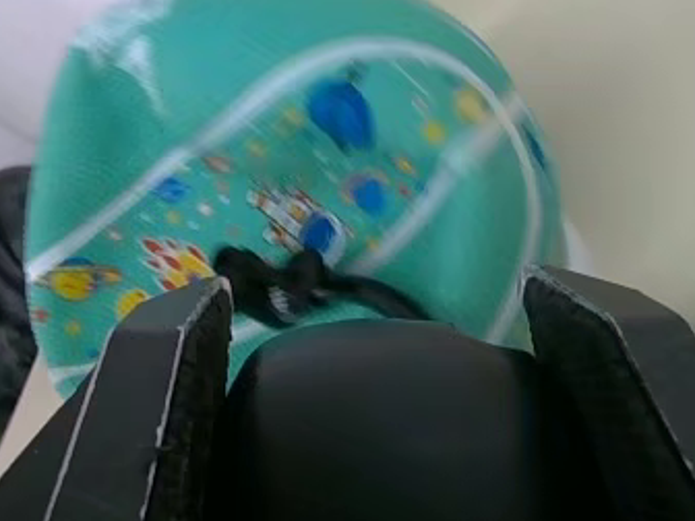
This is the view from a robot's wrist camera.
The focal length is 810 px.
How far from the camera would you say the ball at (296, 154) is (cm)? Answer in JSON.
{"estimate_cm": 21.0}
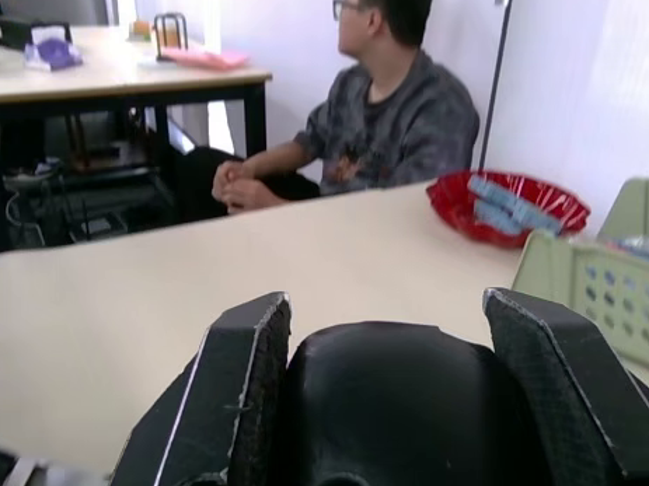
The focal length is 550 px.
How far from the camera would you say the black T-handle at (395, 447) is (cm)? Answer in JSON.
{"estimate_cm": 6.6}
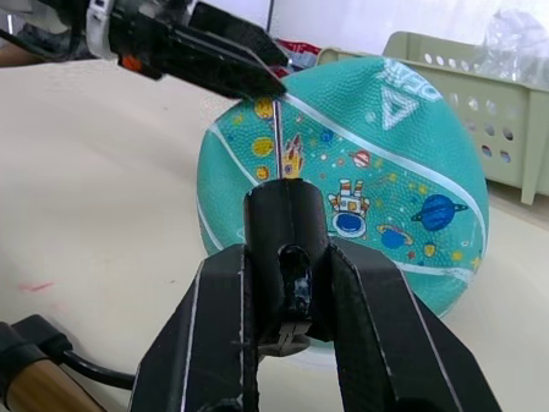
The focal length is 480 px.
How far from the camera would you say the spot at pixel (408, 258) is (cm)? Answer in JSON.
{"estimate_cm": 24.6}
